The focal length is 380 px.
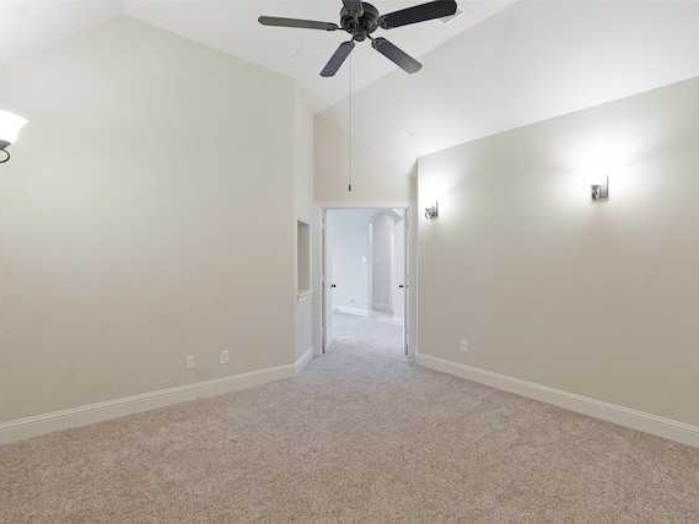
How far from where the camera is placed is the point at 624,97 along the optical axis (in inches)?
114

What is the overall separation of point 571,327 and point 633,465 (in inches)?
46.7

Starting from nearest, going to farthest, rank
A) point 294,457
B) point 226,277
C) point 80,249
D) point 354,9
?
point 354,9, point 294,457, point 80,249, point 226,277

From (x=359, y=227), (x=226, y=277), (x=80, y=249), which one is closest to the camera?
(x=80, y=249)

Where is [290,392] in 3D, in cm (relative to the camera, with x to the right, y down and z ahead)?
(-59, 131, 383)

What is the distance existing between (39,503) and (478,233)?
4.00 meters

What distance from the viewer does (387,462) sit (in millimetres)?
2502

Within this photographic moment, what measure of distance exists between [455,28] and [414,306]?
3.16 meters

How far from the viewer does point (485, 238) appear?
3980 millimetres

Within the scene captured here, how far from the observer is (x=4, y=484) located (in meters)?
2.34

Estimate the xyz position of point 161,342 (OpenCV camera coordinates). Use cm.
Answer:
(-169, 73, 348)

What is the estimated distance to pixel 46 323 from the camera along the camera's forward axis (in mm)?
2973

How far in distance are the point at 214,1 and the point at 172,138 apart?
46.4 inches

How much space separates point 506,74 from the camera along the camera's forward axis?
3.15 meters

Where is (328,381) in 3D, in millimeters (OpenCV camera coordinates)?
(-223, 1313, 4163)

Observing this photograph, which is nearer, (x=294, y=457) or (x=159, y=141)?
(x=294, y=457)

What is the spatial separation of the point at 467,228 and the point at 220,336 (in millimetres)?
2853

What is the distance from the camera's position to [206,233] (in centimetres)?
370

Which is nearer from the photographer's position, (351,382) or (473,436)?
(473,436)

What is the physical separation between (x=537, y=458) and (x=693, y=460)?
1.03 m

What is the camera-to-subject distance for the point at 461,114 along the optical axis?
379cm

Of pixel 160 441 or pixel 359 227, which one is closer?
pixel 160 441

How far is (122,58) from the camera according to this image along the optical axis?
10.6ft
